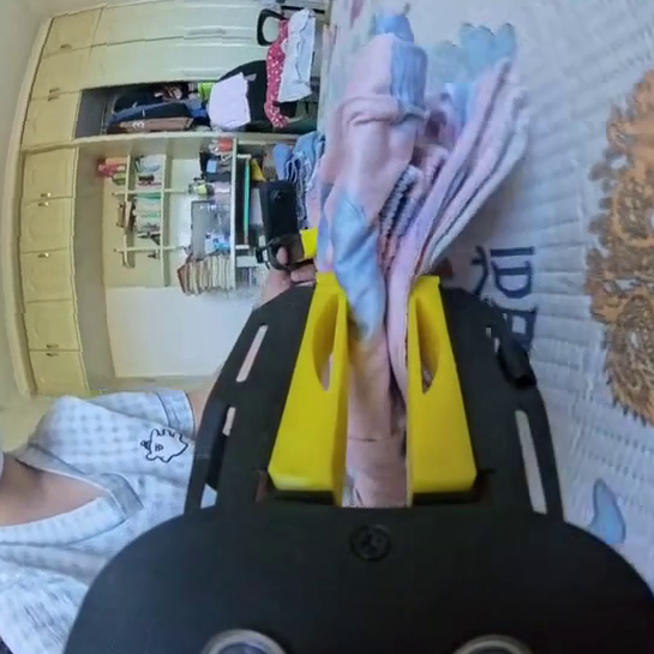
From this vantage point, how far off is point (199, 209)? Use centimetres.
293 centimetres
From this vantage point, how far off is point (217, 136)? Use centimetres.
245 centimetres
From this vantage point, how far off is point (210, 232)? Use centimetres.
299 centimetres
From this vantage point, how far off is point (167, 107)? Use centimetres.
230 centimetres
